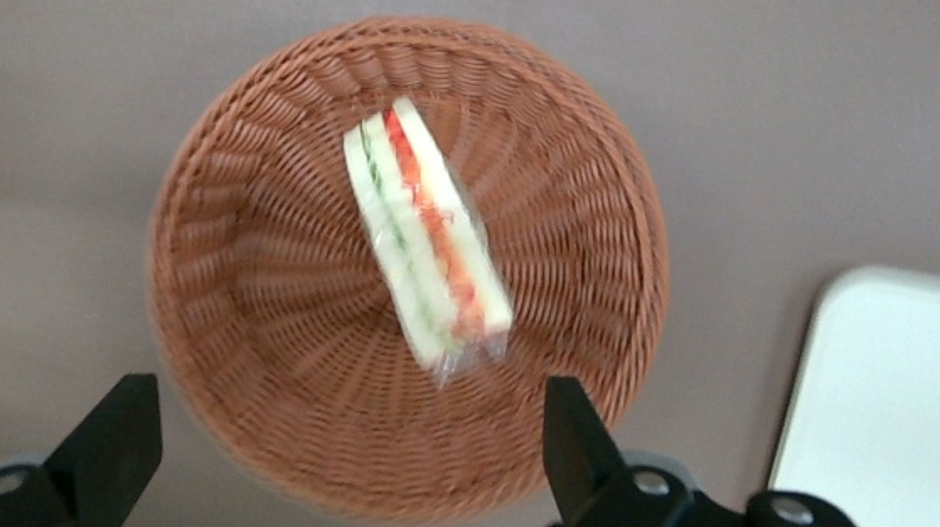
The move that takes the tool tip to the cream tray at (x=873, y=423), in its own frame, is thirteen inches to the right, six inches down and ten inches forward.
For the sandwich versus the round reddish-brown basket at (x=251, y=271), the item nearer the tool tip is the sandwich.
